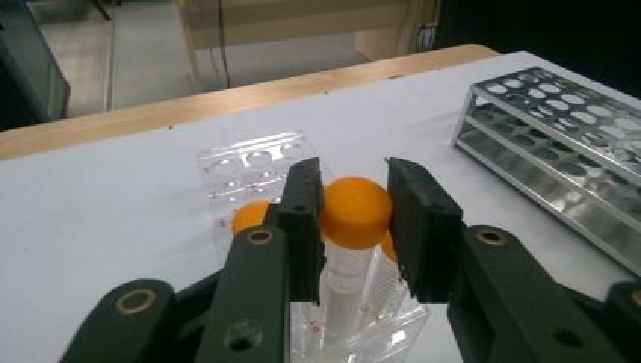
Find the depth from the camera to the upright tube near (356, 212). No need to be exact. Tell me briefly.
That's 10 centimeters.
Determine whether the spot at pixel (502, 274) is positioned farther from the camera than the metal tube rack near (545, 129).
No.
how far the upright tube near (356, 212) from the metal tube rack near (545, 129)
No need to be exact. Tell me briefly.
It's about 24 centimeters.
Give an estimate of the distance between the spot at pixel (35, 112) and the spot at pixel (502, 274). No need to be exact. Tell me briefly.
About 155 centimeters.
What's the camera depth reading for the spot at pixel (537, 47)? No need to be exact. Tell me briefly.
Around 108 centimeters.
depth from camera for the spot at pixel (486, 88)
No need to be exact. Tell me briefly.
It's about 31 centimeters away.
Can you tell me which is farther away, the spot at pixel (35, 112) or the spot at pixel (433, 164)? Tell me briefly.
My answer is the spot at pixel (35, 112).
